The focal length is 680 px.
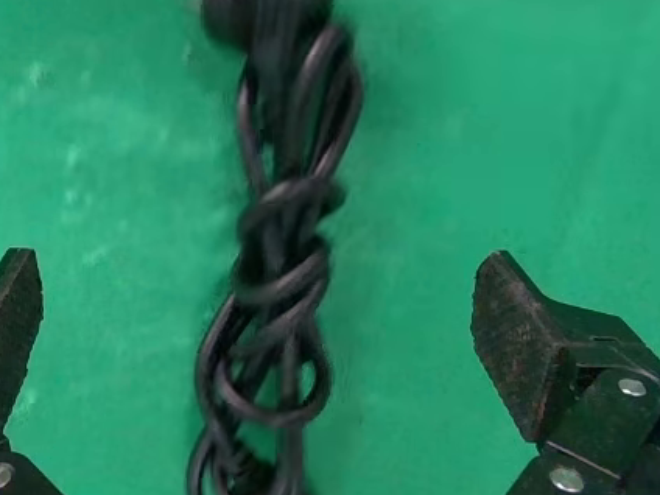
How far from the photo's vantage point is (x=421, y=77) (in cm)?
23.8

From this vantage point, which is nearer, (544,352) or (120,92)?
(544,352)

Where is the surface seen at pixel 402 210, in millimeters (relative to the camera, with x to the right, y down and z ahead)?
(25, -13, 249)

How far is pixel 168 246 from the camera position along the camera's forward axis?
0.779ft

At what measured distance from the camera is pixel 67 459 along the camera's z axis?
24.8 centimetres

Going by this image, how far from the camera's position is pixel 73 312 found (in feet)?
0.776

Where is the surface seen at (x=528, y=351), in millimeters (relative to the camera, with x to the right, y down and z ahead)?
(37, 20, 140)

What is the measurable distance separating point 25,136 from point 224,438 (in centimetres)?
12.7

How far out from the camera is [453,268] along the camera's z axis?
0.849 ft

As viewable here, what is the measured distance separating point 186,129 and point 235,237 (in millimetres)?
42

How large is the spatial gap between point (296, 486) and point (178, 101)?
147 millimetres

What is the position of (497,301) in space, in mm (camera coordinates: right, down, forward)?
(35, 12, 155)

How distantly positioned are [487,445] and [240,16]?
190 mm

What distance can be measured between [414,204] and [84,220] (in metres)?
0.118

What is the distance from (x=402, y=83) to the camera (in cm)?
23.7

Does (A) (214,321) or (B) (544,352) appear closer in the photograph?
(B) (544,352)

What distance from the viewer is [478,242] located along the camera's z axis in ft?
0.847

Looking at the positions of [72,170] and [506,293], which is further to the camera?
[72,170]

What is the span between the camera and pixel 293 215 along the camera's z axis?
0.712 ft

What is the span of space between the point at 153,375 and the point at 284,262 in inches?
2.83

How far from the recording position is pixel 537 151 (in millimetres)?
253
